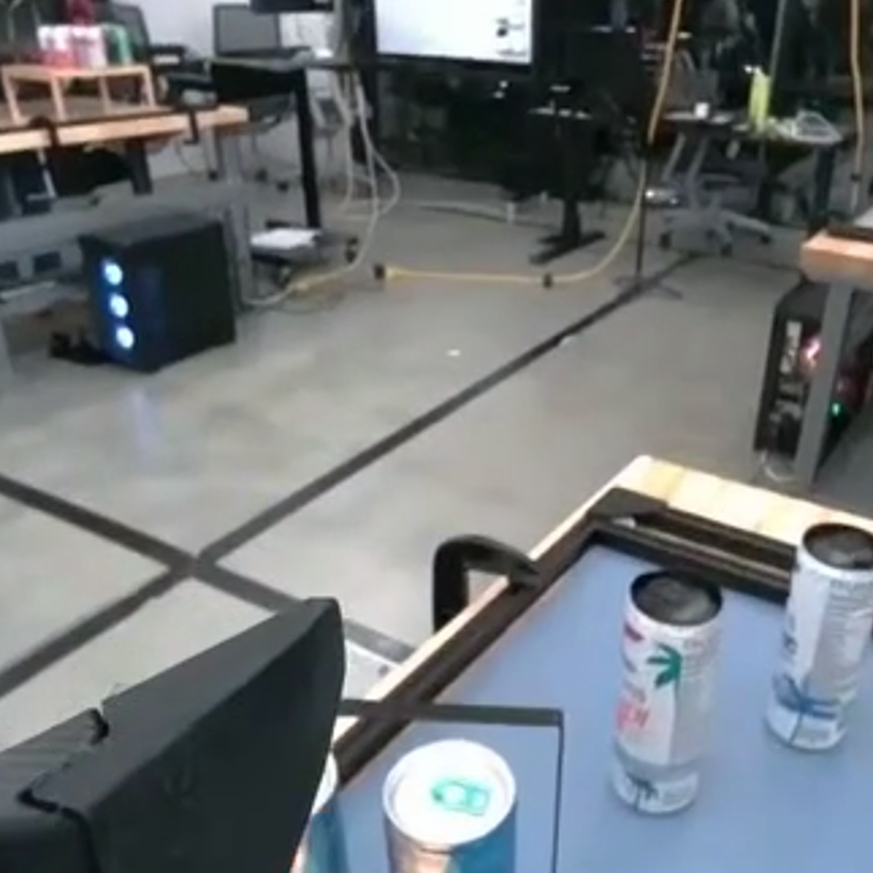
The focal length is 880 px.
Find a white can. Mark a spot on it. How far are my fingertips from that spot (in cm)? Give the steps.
Where the fingertips would meet: pixel (639, 638), depth ≈ 11.0 cm
White can: pixel (673, 600), depth ≈ 50.2 cm
Ahead = object depth - fingertip depth = 50.2 - 11.0 = 39.2 cm
Right of the fingertips ≈ 5.6 cm
Down from the fingertips ≈ 4.7 cm
Total distance = √(ahead² + right² + down²) = √(39.2² + 5.6² + 4.7²) = 39.9 cm
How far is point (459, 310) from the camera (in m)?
3.686
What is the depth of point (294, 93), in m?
3.305
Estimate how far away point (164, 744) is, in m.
0.069
